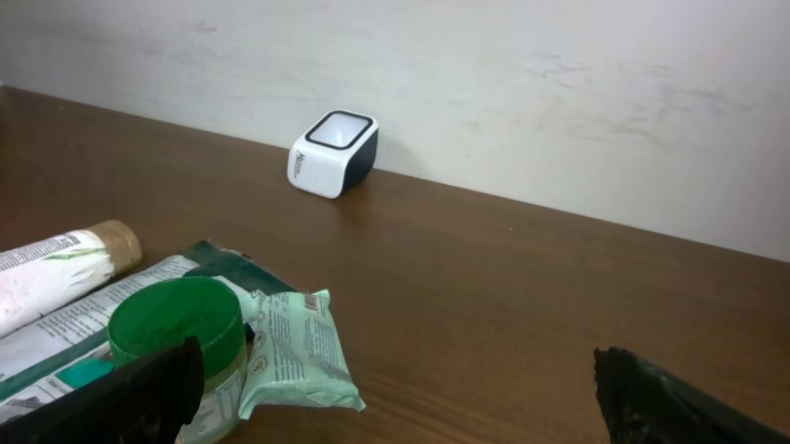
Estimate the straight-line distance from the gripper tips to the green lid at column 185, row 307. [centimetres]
17.4
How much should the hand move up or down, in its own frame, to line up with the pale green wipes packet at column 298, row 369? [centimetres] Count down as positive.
11.6
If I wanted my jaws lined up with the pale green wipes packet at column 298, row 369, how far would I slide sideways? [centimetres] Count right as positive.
-5.9
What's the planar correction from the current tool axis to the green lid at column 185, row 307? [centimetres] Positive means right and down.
-11.6, 6.7
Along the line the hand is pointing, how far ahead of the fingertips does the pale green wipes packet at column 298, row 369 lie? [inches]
4.5
